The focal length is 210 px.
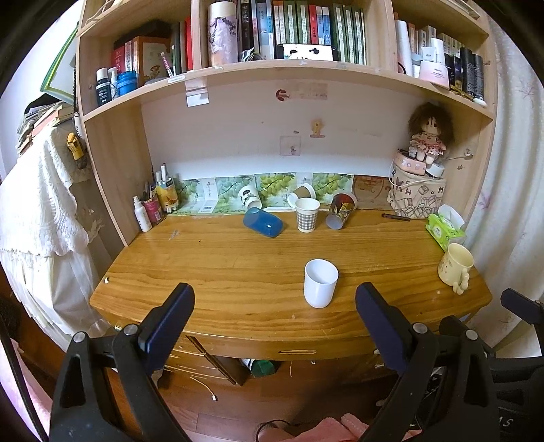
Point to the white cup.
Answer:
[320, 283]

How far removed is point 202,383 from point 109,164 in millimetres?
1026

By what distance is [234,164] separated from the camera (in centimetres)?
71.1

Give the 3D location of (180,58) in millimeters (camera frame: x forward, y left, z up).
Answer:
(390, 253, 461)

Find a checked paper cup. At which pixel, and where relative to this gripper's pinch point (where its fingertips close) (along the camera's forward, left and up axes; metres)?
(307, 215), offset (0.433, -0.095, 0.067)

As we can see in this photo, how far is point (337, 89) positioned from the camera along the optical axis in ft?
1.769

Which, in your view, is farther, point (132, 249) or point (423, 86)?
point (132, 249)

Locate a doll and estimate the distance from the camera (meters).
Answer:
[429,133], 0.500 meters

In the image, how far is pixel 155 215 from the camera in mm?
669

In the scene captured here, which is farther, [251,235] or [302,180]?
[302,180]

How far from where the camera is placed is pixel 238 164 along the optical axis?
0.713 metres

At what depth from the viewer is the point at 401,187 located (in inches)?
23.94

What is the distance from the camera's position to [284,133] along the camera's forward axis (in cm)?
64.1

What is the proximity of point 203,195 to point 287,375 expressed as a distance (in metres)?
0.916

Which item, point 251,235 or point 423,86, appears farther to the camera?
point 251,235

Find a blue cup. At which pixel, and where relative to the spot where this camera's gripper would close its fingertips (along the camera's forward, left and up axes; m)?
(262,222), offset (0.446, 0.026, 0.048)

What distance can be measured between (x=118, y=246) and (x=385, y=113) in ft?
3.373

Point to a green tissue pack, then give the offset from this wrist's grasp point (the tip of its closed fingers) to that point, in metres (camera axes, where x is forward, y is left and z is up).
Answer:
[444,230], offset (0.342, -0.521, 0.024)

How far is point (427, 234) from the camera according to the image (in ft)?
1.828

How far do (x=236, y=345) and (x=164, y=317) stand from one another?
0.378 metres

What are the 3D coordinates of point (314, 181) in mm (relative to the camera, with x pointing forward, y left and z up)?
(731, -152, 166)

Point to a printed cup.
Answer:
[341, 211]

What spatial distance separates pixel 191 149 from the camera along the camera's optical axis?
2.231ft
